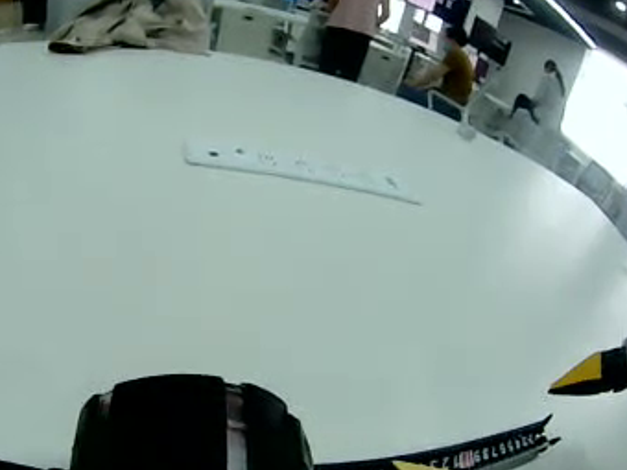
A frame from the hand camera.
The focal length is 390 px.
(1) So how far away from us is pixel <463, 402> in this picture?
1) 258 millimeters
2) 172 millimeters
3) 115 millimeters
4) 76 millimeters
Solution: 1
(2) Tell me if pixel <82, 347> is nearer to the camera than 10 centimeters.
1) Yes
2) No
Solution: 2
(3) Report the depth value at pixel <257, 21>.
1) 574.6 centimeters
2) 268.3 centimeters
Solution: 2
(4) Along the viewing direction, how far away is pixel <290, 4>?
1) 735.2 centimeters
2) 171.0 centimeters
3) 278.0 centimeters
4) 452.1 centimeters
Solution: 4
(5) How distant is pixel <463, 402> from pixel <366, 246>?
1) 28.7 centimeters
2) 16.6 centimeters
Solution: 2
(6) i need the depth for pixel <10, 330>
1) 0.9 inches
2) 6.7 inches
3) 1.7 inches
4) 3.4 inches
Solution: 2
